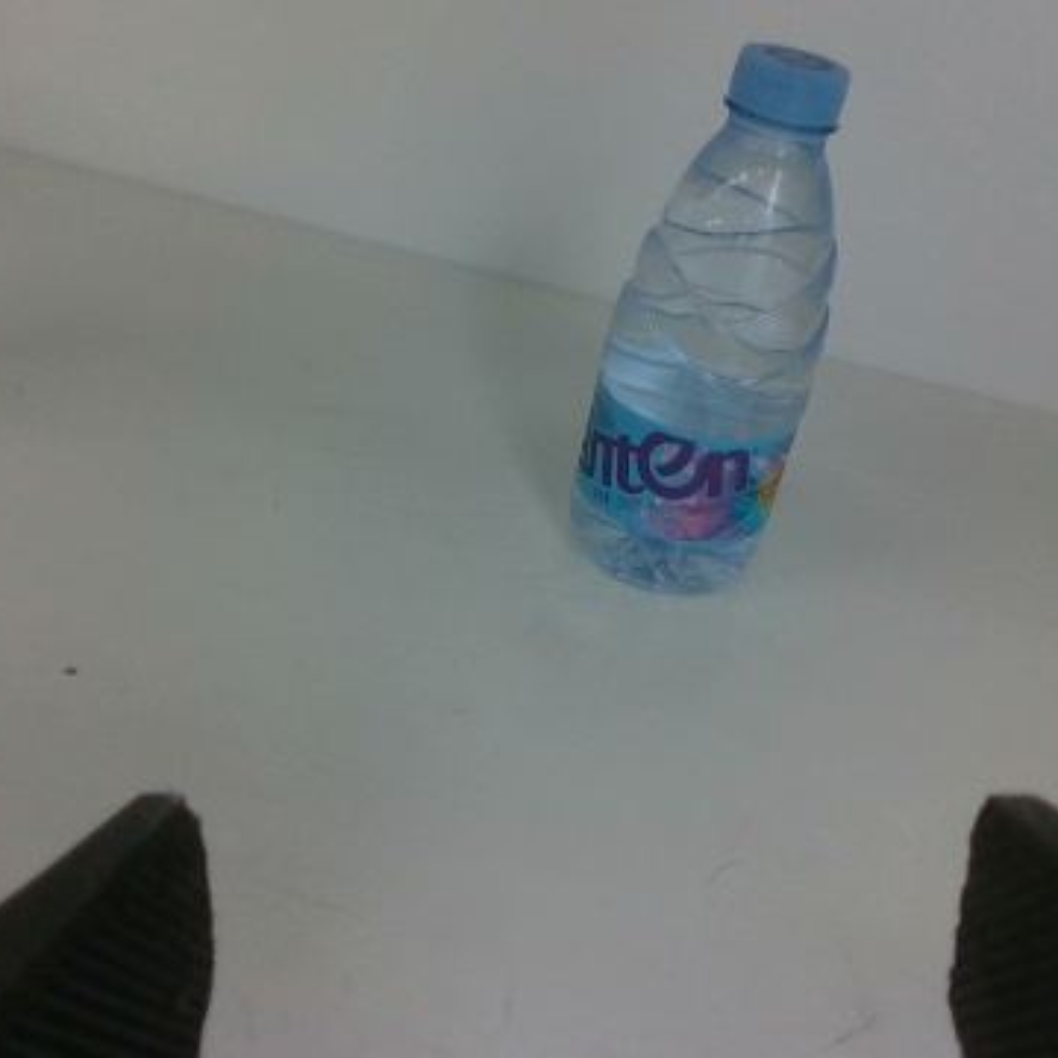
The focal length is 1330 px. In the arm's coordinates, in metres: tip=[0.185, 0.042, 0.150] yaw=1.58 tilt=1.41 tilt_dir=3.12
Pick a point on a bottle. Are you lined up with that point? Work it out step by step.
Bottle: pixel (721, 310)
Spot straight below the gripper: below the image
Error right in the image ~ 0.056 m
Error up in the image ~ 0.270 m
Image right, in the arm's axes = (cos(yaw), sin(yaw)) = (cos(1.58), sin(1.58)) = (-0.009, 1.000)
Image up, in the arm's axes = (-sin(yaw), cos(yaw)) = (-1.000, -0.009)
Move = error right * image right + error up * image up = 0.056 * (-0.009, 1.000) + 0.270 * (-1.000, -0.009) = (-0.271, 0.054) m
Target = tip + move = (0.185, 0.042) + (-0.271, 0.054) = (-0.086, 0.096) m
Length of the move = sqrt((-0.271)**2 + 0.054**2) = 0.276 m
Lined up (within 0.02 m)? 0.276 >= 0.02, so no
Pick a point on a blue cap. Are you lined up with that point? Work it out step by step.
Blue cap: pixel (789, 92)
Spot straight below the gripper: below the image
Error right in the image ~ 0.060 m
Error up in the image ~ 0.276 m
Image right, in the arm's axes = (cos(yaw), sin(yaw)) = (cos(1.58), sin(1.58)) = (-0.009, 1.000)
Image up, in the arm's axes = (-sin(yaw), cos(yaw)) = (-1.000, -0.009)
Move = error right * image right + error up * image up = 0.060 * (-0.009, 1.000) + 0.276 * (-1.000, -0.009) = (-0.277, 0.058) m
Target = tip + move = (0.185, 0.042) + (-0.277, 0.058) = (-0.092, 0.100) m
Length of the move = sqrt((-0.277)**2 + 0.058**2) = 0.283 m
Lined up (within 0.02 m)? 0.283 >= 0.02, so no
